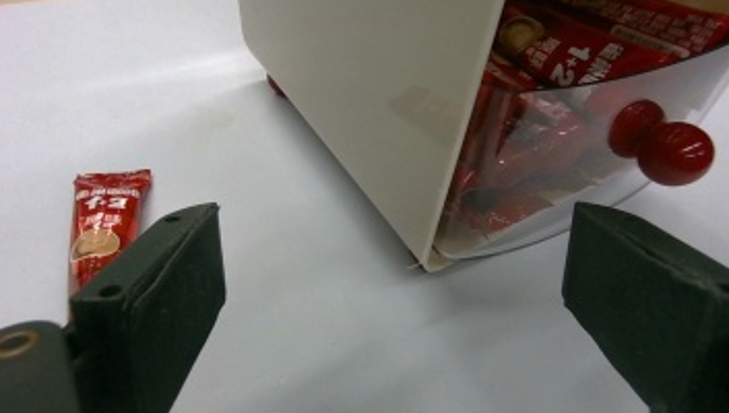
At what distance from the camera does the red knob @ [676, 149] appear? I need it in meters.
0.118m
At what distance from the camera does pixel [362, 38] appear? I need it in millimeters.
123mm
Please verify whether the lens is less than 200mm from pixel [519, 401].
yes
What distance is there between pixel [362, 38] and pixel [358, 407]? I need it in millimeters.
102mm
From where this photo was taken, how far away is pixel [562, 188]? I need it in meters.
0.141m
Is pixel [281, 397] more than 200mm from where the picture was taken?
no
